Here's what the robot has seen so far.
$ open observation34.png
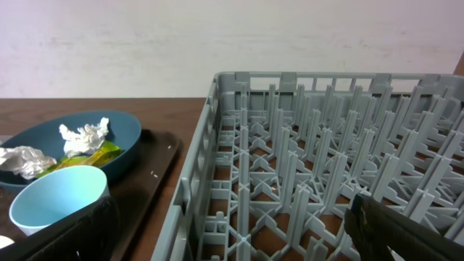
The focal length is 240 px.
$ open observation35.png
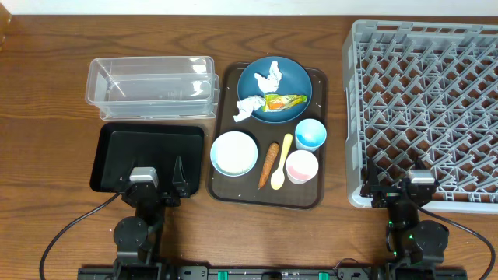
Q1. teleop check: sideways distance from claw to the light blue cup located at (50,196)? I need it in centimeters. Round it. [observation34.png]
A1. The left-right offset of the light blue cup located at (50,196) with respect to the end effector is 18 cm left.

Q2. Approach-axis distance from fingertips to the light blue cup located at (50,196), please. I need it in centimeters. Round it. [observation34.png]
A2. The axial distance from the jaws to the light blue cup located at (50,196) is 11 cm.

